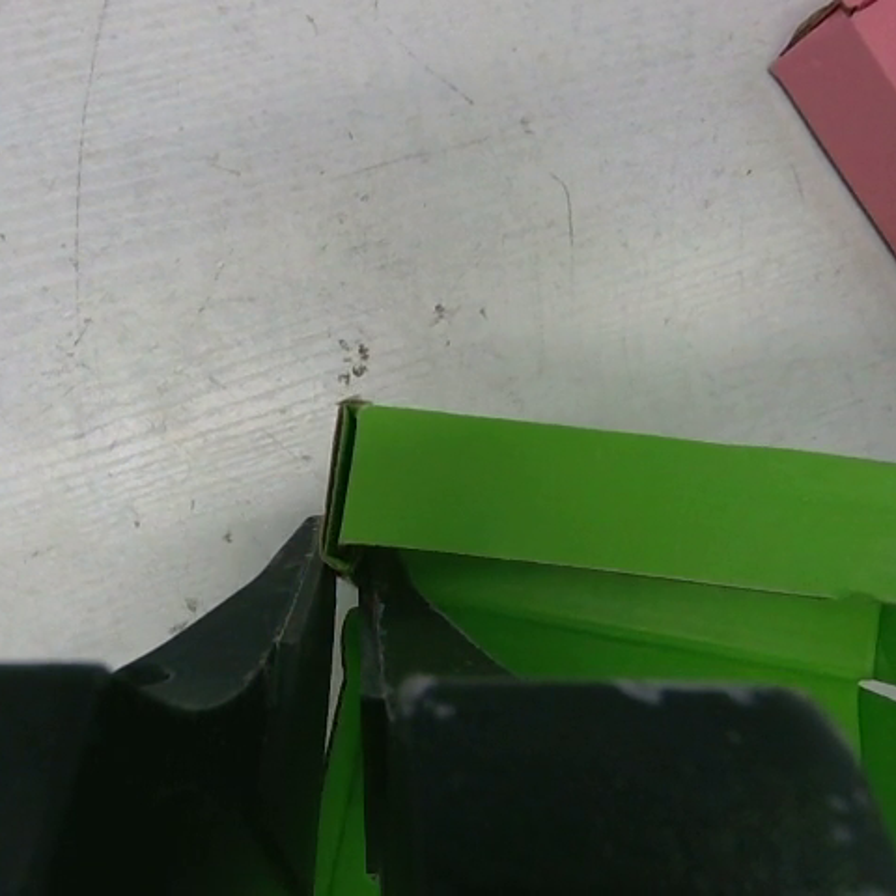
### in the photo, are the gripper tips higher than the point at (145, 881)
Yes.

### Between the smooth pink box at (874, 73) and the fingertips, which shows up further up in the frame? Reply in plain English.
The smooth pink box at (874, 73) is further up in the frame.

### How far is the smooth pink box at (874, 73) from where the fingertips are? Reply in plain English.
I estimate 7.0 inches.

